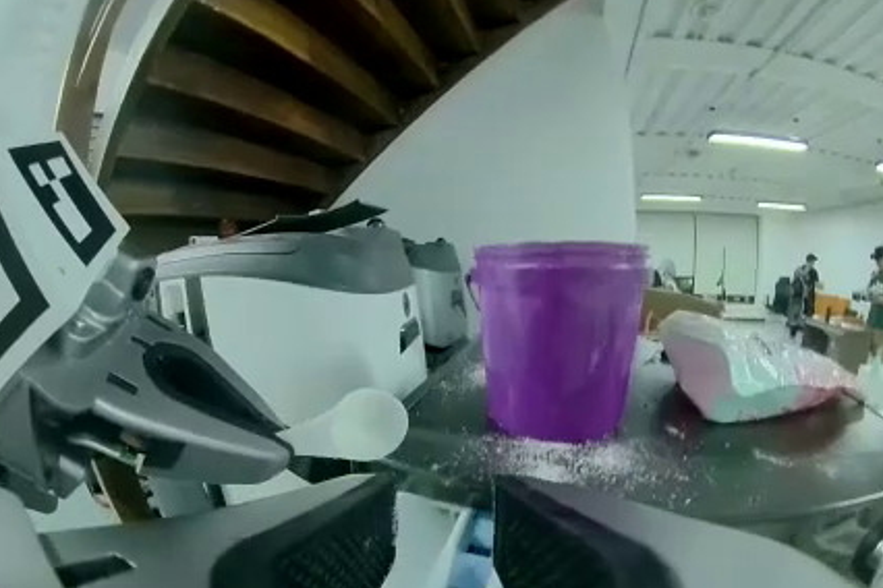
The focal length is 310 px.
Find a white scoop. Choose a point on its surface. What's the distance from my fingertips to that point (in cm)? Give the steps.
Where the fingertips would meet: pixel (423, 472), depth ≈ 10.7 cm
White scoop: pixel (345, 421), depth ≈ 17.5 cm
Ahead = object depth - fingertip depth = 17.5 - 10.7 = 6.8 cm
Right of the fingertips ≈ -5.0 cm
Down from the fingertips ≈ 0.4 cm
Straight-line distance = √(ahead² + right² + down²) = √(6.8² + (-5.0)² + 0.4²) = 8.4 cm
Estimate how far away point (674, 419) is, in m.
0.27
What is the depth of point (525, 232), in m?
1.53
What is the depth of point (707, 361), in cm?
25.8
